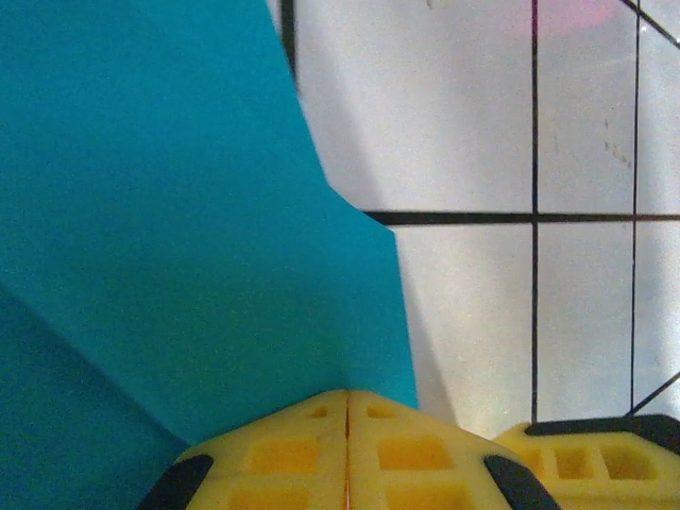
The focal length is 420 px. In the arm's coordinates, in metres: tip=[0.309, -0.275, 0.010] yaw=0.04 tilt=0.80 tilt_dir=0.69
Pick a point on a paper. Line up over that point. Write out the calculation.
Paper: pixel (170, 234)
Where the gripper would land: (342, 409)
Gap right in the picture ≈ -0.039 m
Gap up in the picture ≈ 0.038 m
Picture right, in the arm's axes = (cos(yaw), sin(yaw)) = (cos(0.04), sin(0.04)) = (0.999, 0.040)
Picture up, in the arm's axes = (-sin(yaw), cos(yaw)) = (-0.040, 0.999)
Move = gap right · picture right + gap up · picture up = -0.039 · (0.999, 0.040) + 0.038 · (-0.040, 0.999) = (-0.040, 0.036) m
Target = tip + move = (0.309, -0.275) + (-0.040, 0.036) = (0.269, -0.239) m
Distance to move = √((-0.040)² + 0.036²) = 0.054 m
Already lined up (within 0.02 m)? 0.054 ≥ 0.02, so no
